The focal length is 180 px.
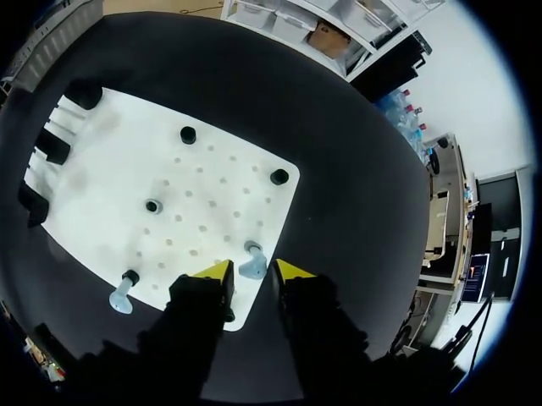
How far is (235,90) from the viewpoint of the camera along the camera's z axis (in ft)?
0.506

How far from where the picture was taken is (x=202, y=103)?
5.61 inches

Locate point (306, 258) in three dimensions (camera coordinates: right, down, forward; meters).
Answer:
(0.043, 0.057, 0.157)

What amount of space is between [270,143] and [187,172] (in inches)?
3.06

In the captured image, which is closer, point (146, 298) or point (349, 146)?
point (146, 298)

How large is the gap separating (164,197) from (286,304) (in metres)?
0.109

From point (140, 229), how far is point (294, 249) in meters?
0.130

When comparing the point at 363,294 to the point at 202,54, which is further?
the point at 363,294

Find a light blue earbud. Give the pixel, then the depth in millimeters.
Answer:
(251, 265), 104 millimeters

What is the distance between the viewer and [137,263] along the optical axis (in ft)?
0.353

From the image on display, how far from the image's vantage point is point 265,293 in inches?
5.55

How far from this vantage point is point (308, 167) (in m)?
0.168

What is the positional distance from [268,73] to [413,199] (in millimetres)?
320

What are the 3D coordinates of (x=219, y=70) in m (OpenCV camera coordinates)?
(-0.043, -0.135, 0.152)

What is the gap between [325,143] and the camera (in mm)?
179

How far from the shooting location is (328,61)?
1083 mm

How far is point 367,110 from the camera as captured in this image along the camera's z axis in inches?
8.65

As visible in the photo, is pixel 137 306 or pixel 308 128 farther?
pixel 308 128
